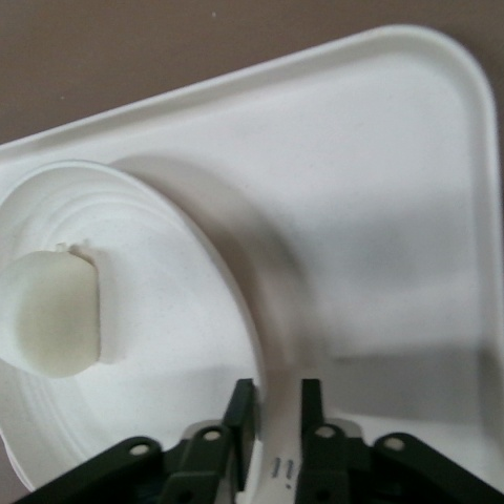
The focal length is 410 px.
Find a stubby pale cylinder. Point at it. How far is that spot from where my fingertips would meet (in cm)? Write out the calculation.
Where the fingertips would meet: at (277, 401), depth: about 16.4 cm
Stubby pale cylinder: at (47, 313), depth: about 18.9 cm
Forward = object depth - fingertip depth = 18.9 - 16.4 = 2.5 cm
Right of the fingertips: about -10.9 cm
Down from the fingertips: about -3.2 cm
Distance = sqrt(forward^2 + right^2 + down^2) = sqrt(2.5^2 + (-10.9)^2 + (-3.2)^2) = 11.6 cm
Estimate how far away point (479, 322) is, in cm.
13.9
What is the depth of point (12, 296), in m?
0.180
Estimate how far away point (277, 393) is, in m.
0.179
